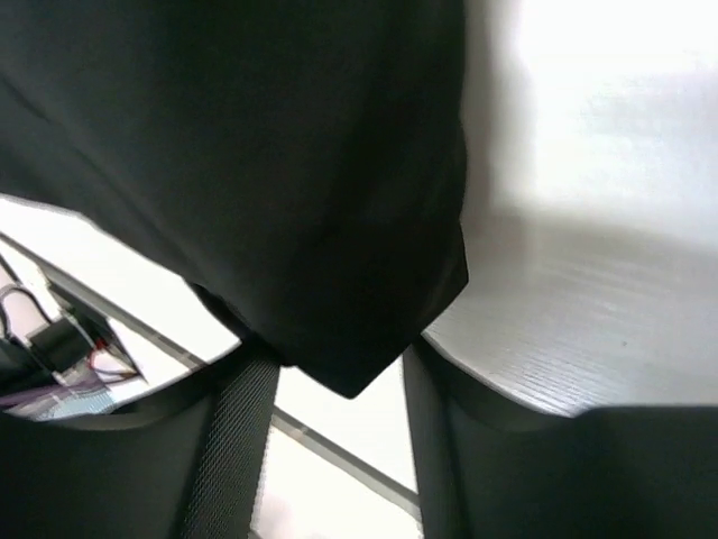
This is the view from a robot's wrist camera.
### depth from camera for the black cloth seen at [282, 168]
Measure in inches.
The camera is 3.3 inches from the black cloth seen at [282, 168].

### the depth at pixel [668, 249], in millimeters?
The depth is 89 millimeters.

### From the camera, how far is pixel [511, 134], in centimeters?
It's about 9.5 centimeters away.

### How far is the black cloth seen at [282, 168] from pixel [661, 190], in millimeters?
Around 73 millimeters.

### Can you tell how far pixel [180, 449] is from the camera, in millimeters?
About 66 millimeters from the camera.

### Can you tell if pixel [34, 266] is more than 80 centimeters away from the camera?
Nope

